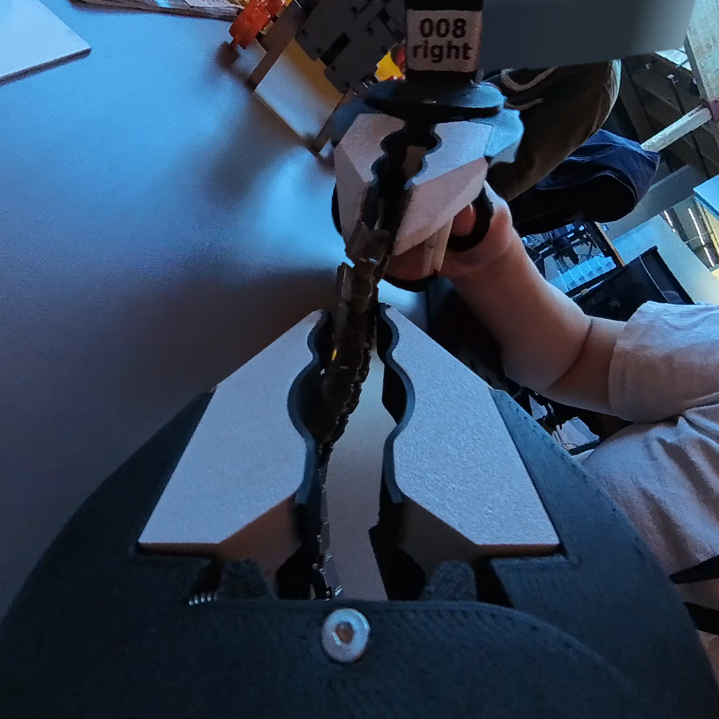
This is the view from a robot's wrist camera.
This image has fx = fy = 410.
Question: i need the depth for pixel column 603, row 608
Options: 3.6 inches | 2.2 inches
Answer: 2.2 inches

Question: how far away is pixel column 119, row 473 from the camera in this shot
Options: 1.8 inches | 3.0 inches
Answer: 3.0 inches

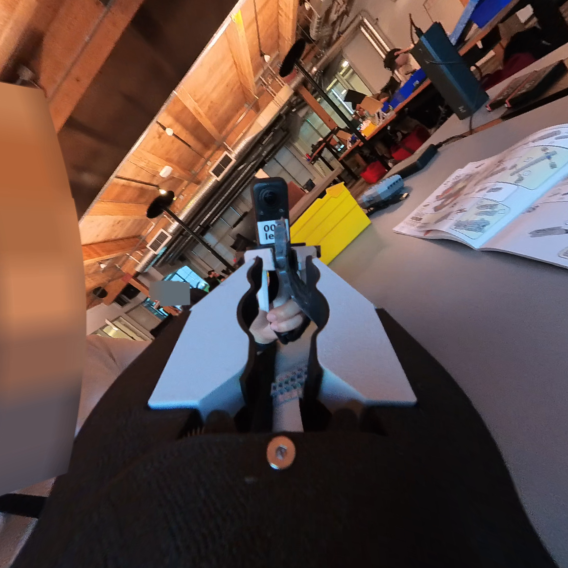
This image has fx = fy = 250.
Question: i need the depth for pixel column 510, row 289
Options: 6.7 inches | 11.2 inches
Answer: 6.7 inches

Question: how far away is pixel column 186, row 108 from the camera in this shot
Options: 304.0 inches | 97.3 inches | 172.0 inches
Answer: 172.0 inches

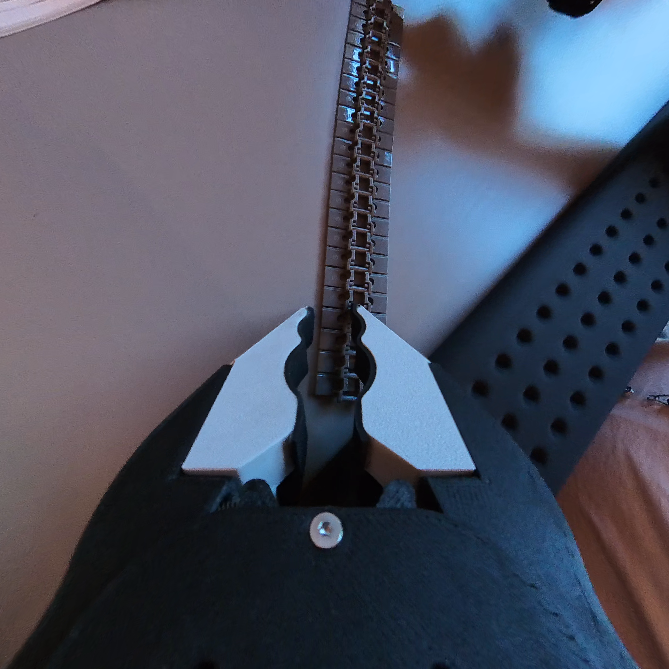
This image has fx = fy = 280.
Question: i need the depth for pixel column 340, row 29
Options: 7.5 inches | 16.3 inches
Answer: 7.5 inches

Question: how far away is pixel column 37, row 352 from the camera in this shot
Options: 2.6 inches | 9.5 inches | 5.0 inches | 17.9 inches
Answer: 5.0 inches

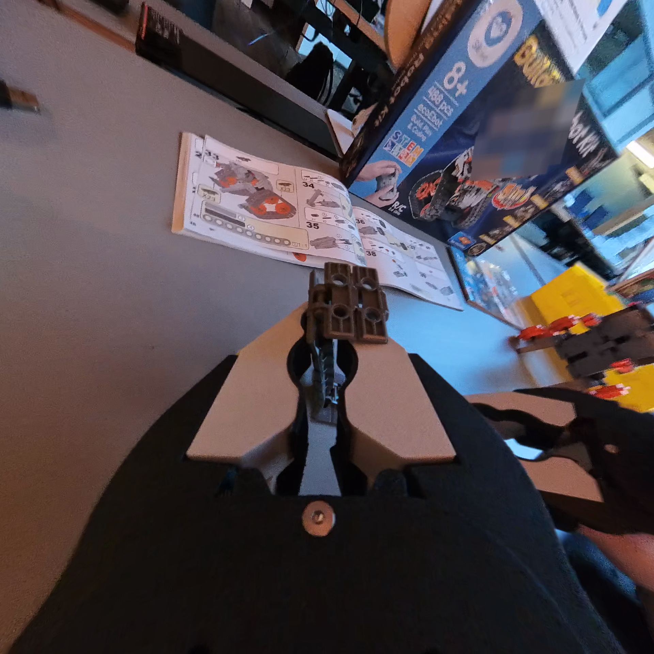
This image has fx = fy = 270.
Question: i need the depth for pixel column 231, row 0
Options: 105.4 inches | 213.0 inches
Answer: 105.4 inches

Question: how far away is pixel column 365, row 34 from the camera in this shot
Options: 48.9 inches | 22.5 inches | 10.3 inches | 106.7 inches
Answer: 48.9 inches

